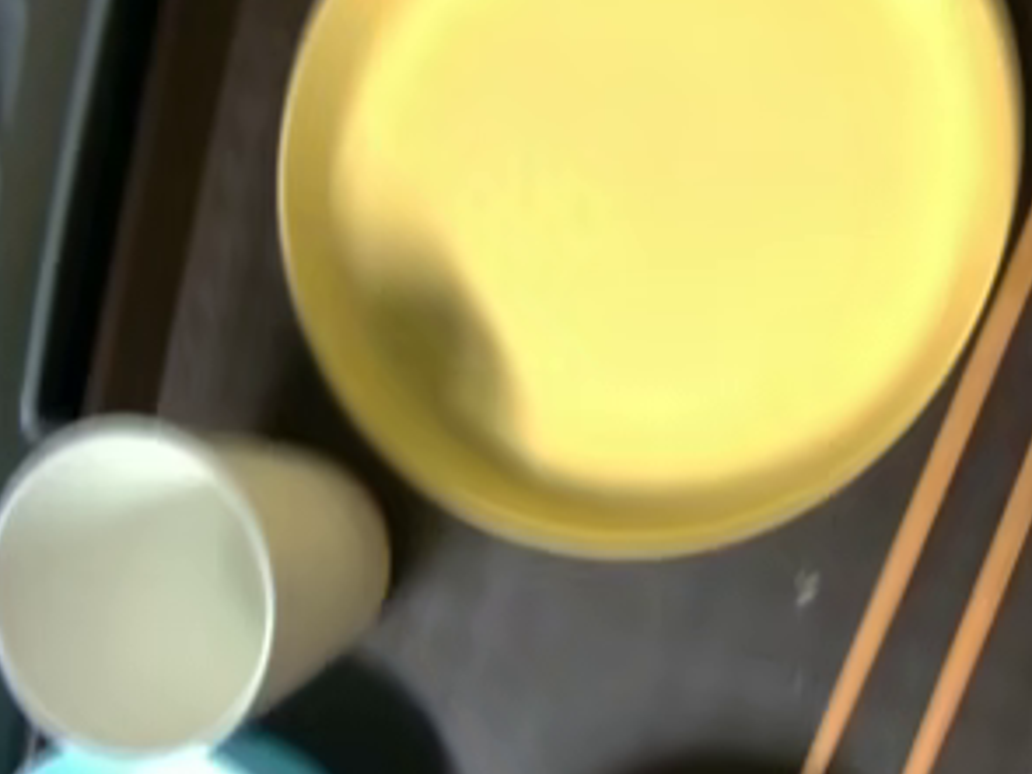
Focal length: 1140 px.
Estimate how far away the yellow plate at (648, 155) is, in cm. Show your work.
Actual span ≈ 18.5 cm
Edge pixels: (285, 241), (1002, 241)
Span in pixels = 1002 - 285 = 717 px
Depth = focal length · actual span / span in pixels = 1140 · 18.5 / 717 = 29.4 cm
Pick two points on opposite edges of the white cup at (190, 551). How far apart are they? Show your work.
Actual span ≈ 7.7 cm
Edge pixels: (154, 751), (211, 437)
Span in pixels = √((211 - 154)² + (751 - 437)²) = 319 px
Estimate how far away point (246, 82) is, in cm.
31.9
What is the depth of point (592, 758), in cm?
31.9
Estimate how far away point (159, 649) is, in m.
0.30
